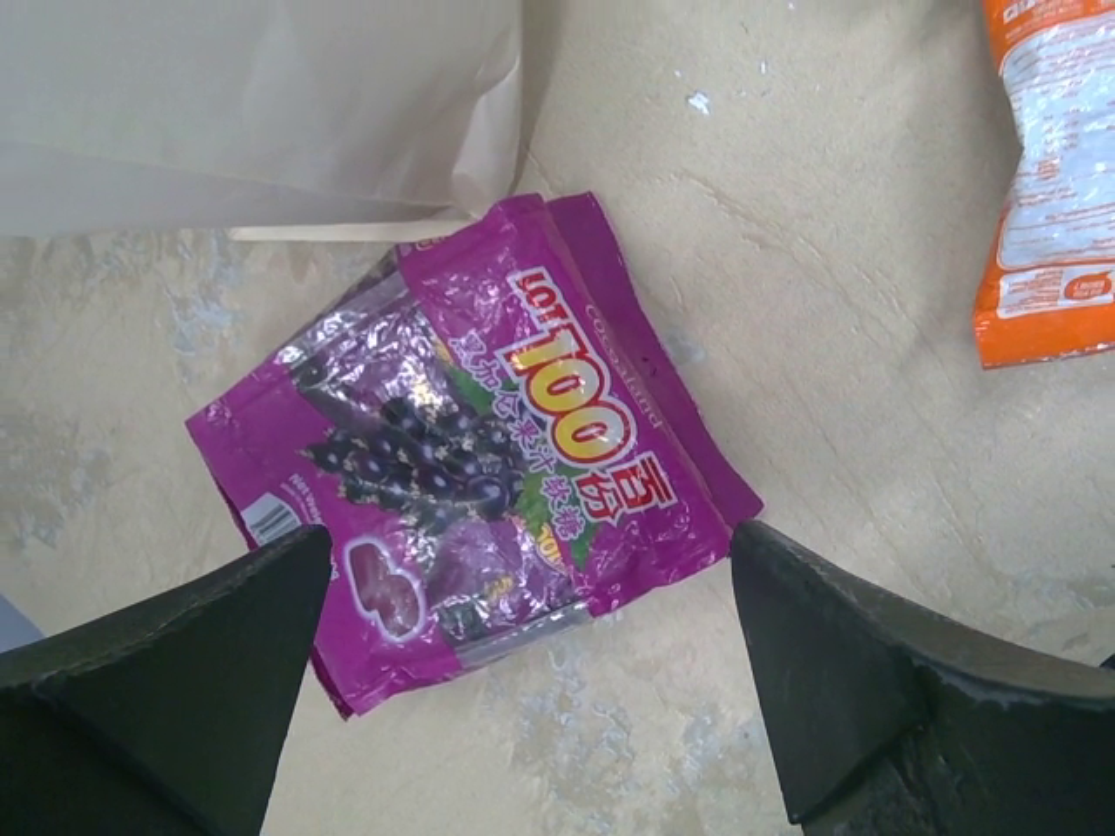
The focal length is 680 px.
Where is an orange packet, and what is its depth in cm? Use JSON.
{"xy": [1047, 295], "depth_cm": 19.1}
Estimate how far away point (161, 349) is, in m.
0.315
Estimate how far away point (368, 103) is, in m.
0.186
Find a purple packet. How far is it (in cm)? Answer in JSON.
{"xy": [485, 425], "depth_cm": 21.7}
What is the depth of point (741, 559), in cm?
14.2
